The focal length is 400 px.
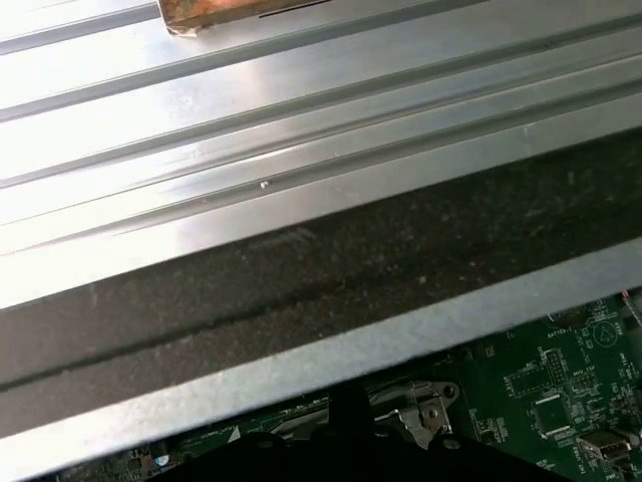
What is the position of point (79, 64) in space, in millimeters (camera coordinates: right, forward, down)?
(-139, 225, -104)

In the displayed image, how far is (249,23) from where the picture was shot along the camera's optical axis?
231 mm

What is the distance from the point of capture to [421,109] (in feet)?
0.76

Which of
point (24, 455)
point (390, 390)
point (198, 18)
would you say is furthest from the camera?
point (198, 18)

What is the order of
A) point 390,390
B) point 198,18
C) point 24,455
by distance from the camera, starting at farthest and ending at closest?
point 198,18, point 390,390, point 24,455

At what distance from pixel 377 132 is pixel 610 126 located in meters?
0.14

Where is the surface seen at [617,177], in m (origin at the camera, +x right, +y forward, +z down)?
(0.035, 0.047, -0.008)

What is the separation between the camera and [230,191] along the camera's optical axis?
0.22 metres

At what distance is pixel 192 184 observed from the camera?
22.3cm

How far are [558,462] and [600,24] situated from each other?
9.85 inches

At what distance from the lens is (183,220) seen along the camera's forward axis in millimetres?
221

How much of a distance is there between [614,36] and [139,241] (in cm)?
30.6

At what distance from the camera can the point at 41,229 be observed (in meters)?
0.22

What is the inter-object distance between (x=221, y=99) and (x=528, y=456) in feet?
0.81

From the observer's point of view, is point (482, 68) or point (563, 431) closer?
point (563, 431)

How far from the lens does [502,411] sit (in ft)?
0.62

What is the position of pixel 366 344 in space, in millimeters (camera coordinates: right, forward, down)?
(5, 45, 11)

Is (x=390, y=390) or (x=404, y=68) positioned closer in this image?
(x=390, y=390)

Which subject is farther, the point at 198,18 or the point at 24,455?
the point at 198,18

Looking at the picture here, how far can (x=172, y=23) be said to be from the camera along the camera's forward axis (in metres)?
0.22

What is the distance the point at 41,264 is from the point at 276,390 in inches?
8.98

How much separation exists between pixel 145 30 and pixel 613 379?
1.029 feet

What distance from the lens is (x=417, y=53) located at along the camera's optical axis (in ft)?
0.77
